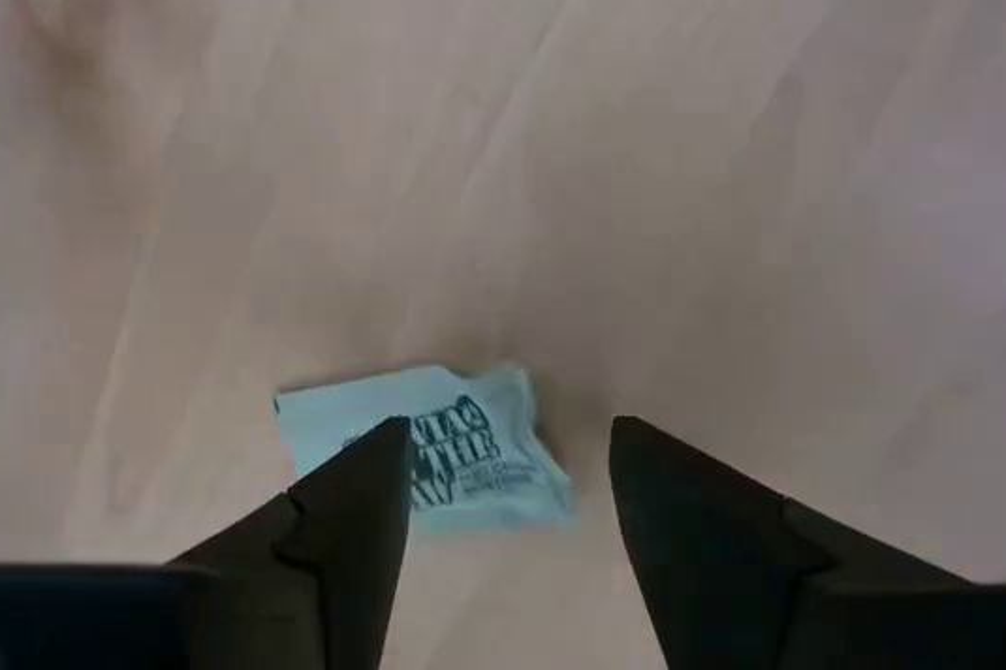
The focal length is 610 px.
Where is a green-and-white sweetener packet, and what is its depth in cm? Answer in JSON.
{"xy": [459, 465], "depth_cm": 12.2}
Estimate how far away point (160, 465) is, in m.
0.140
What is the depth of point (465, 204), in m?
0.114
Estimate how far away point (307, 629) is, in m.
0.059
